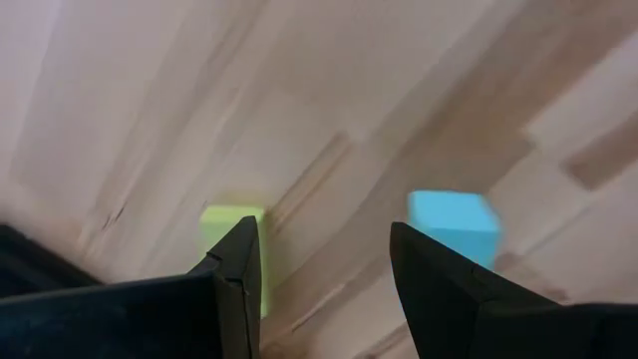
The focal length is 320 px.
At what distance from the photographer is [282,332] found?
0.19 m

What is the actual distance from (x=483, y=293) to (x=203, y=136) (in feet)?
0.39

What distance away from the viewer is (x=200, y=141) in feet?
0.46

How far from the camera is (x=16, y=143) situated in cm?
15.4

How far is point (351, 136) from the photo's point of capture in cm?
13.1

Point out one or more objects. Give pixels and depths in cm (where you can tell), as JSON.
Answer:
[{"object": "lime green block", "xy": [229, 221]}, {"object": "light blue block", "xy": [454, 224], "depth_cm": 12.2}]

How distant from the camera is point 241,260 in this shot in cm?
7.1

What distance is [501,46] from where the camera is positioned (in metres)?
0.11

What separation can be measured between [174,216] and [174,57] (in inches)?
2.97

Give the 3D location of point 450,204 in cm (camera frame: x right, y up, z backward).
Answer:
(5.3, -0.9, -13.2)

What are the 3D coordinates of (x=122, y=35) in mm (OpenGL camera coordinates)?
(-77, 57, -124)

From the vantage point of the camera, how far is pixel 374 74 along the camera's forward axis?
0.12 meters

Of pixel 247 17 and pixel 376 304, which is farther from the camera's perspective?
pixel 376 304

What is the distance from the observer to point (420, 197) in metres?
0.14

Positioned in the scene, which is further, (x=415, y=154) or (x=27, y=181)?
(x=27, y=181)

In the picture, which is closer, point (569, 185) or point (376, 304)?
point (569, 185)

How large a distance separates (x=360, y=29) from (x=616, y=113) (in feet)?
0.32

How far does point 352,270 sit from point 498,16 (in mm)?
122
